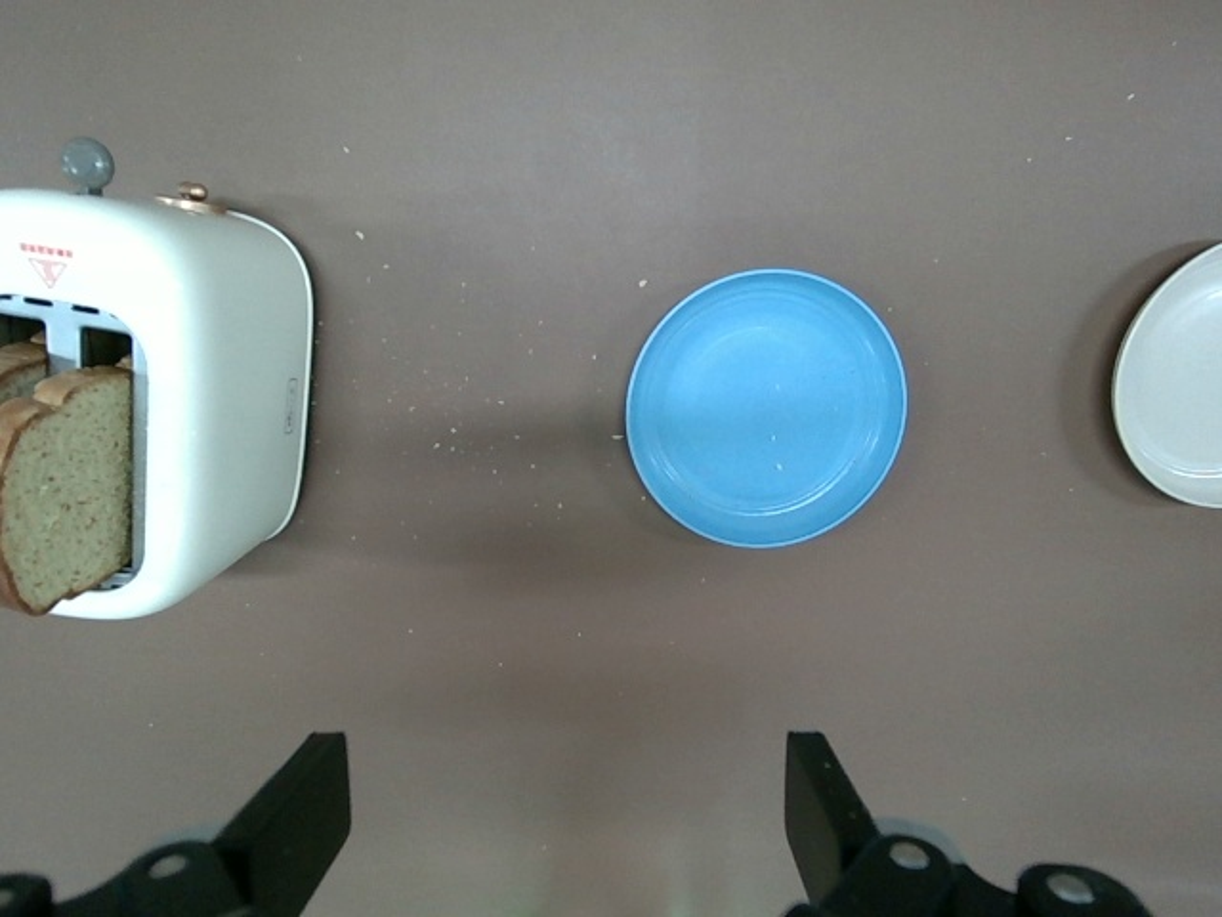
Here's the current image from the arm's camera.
Q1. Judging by the image, how wide do you think the blue plate near [768, 407] is (centimeters)?
A1. 20.1 cm

Q2. Identify whichever of the blue plate near [768, 407] and the toaster near [210, 381] lies farther from the camera.
A2. the blue plate

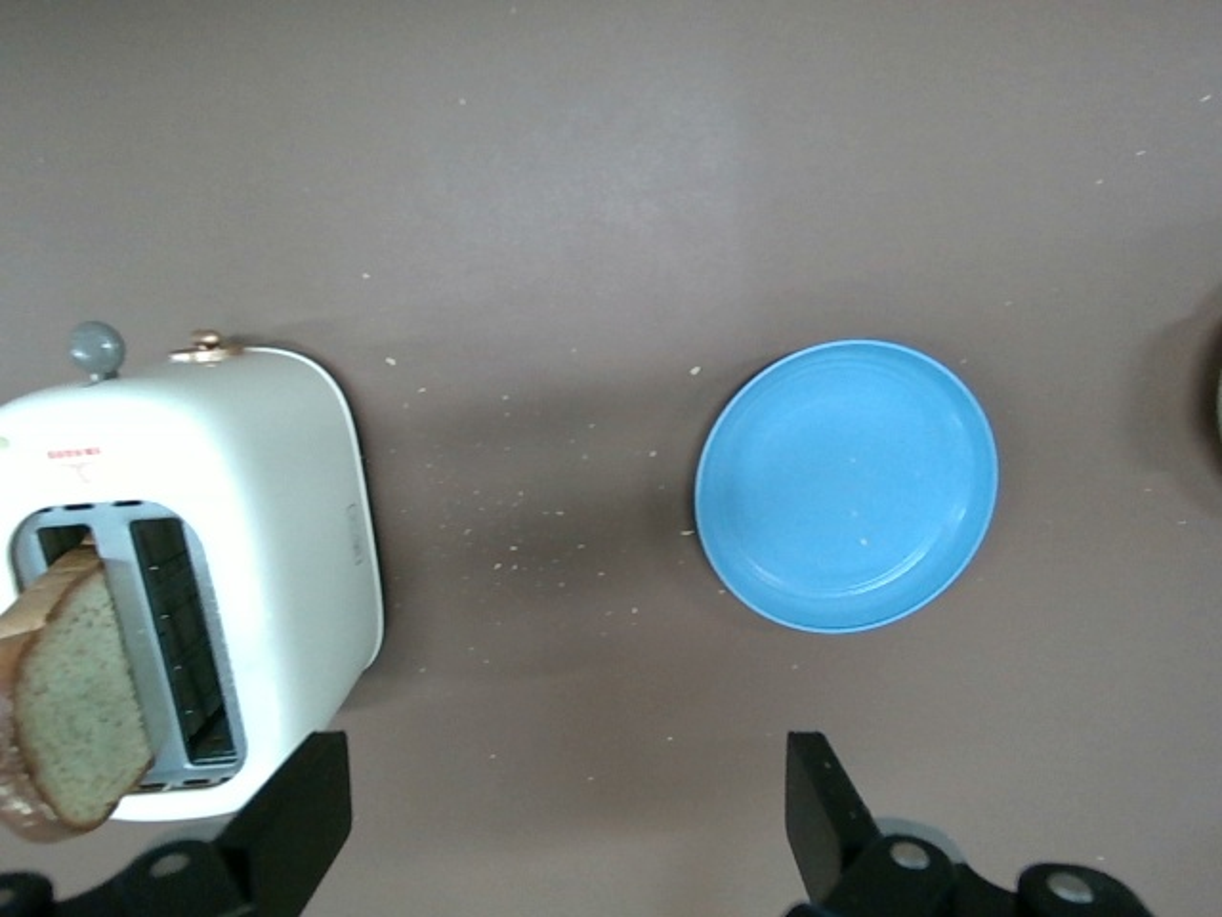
Q3. Identify whichever of the blue plate near [844, 486] and the white toaster near [279, 516] lies farther from the camera.
A3. the blue plate

